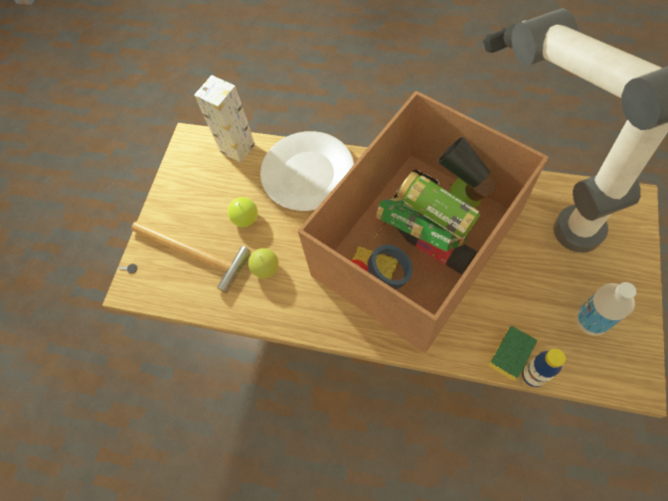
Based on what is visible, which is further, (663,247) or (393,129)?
(663,247)

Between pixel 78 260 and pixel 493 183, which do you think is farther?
pixel 78 260

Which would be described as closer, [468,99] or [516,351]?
[516,351]

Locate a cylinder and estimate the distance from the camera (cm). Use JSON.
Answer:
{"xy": [481, 190], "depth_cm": 108.6}

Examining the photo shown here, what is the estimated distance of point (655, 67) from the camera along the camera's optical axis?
2.670ft

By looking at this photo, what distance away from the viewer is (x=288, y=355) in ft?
5.734

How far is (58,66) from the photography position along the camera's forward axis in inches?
94.49

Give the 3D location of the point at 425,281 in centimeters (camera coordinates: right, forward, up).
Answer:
(20.0, 115.6, -6.8)

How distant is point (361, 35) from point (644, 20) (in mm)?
1199

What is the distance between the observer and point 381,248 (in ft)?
3.667

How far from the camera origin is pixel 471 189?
43.21 inches

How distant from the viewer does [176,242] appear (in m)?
1.219

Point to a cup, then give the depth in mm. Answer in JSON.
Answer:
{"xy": [464, 162], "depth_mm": 1025}

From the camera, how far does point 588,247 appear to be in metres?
1.131

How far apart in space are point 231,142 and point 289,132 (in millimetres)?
907

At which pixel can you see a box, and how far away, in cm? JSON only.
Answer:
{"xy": [417, 224], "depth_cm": 105.3}

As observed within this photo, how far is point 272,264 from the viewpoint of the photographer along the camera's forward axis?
1.150m

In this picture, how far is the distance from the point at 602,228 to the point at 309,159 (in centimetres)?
68.6

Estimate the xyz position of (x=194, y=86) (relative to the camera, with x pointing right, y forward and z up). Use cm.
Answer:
(-60.2, 228.4, 70.5)

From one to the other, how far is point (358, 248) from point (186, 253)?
0.395m
